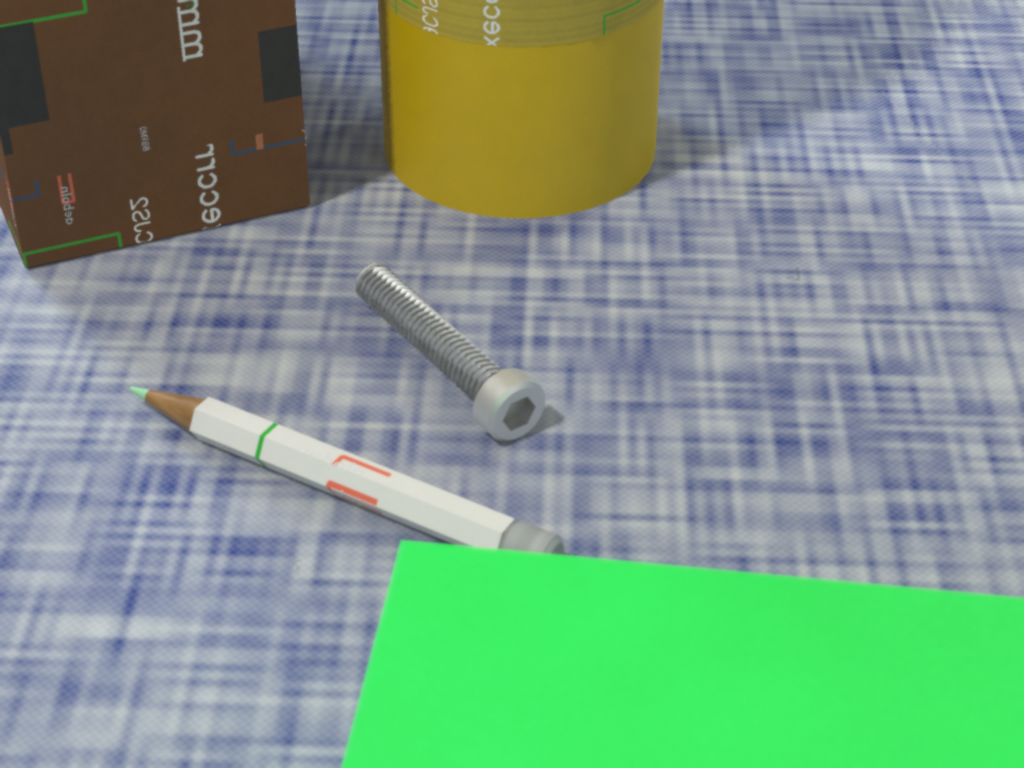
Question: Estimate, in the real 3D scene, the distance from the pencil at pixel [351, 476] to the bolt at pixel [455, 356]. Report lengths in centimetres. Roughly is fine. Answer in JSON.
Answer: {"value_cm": 4}

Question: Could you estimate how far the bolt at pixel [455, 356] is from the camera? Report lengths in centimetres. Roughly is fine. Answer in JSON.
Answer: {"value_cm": 34}

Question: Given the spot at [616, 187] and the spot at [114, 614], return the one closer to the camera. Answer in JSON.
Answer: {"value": "spot at [114, 614]"}

